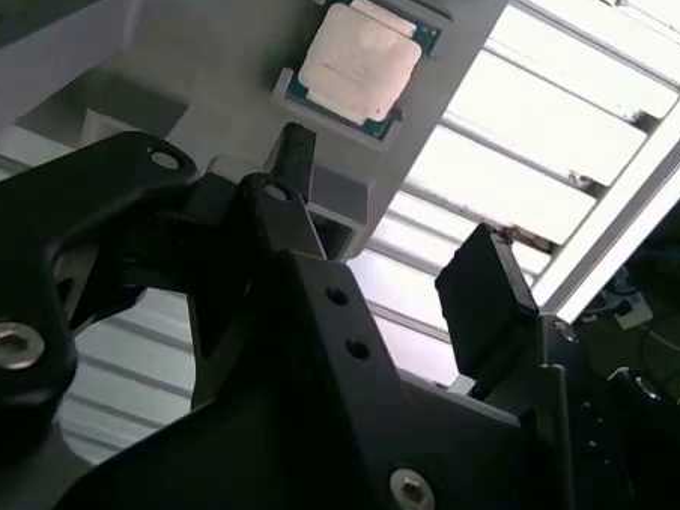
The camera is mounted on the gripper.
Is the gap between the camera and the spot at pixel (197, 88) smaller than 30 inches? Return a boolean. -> true
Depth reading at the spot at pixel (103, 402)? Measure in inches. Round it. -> 16
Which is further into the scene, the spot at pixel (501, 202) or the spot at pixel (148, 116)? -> spot at pixel (501, 202)
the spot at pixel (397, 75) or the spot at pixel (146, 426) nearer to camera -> spot at pixel (397, 75)
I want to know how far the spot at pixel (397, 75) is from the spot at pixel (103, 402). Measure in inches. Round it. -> 12
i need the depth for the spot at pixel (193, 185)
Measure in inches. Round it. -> 4
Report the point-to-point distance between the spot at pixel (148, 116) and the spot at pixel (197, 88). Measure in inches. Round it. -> 1
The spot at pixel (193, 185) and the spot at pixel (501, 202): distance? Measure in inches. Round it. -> 9
